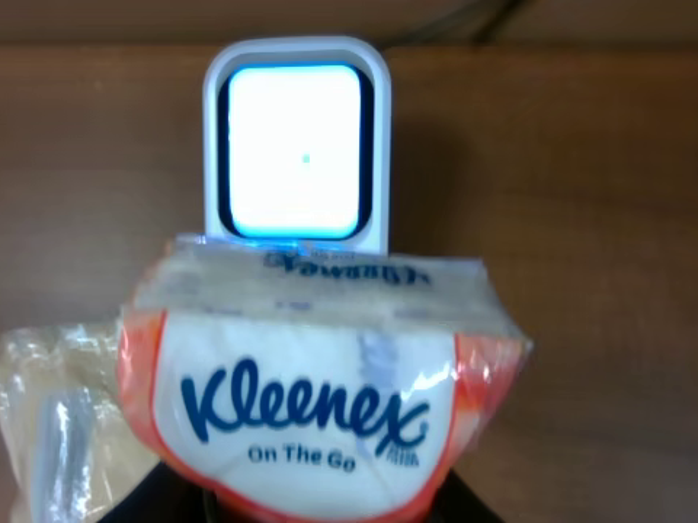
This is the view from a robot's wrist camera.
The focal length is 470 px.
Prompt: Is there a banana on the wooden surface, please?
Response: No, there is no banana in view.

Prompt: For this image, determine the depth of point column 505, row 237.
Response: 0.289 m

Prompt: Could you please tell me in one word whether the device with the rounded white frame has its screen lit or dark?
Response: Lit

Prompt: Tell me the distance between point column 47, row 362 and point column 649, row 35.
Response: 0.414 m

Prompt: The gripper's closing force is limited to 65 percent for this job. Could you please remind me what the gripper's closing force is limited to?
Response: 65 percent

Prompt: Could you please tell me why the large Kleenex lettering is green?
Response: It's actually dark blue.

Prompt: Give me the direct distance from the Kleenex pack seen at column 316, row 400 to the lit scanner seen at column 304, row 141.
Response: 0.180 m

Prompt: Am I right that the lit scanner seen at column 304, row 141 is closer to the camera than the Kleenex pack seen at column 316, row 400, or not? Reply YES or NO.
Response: NO

